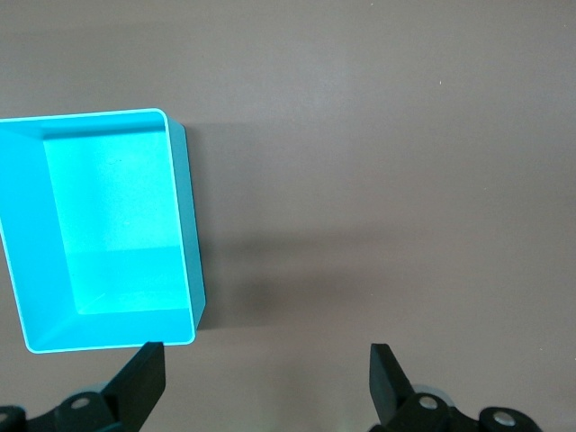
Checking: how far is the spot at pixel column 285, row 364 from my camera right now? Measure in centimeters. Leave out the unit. 60.5
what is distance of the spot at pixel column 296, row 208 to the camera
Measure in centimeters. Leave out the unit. 55.1
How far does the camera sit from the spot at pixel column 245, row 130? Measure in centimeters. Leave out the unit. 52.8
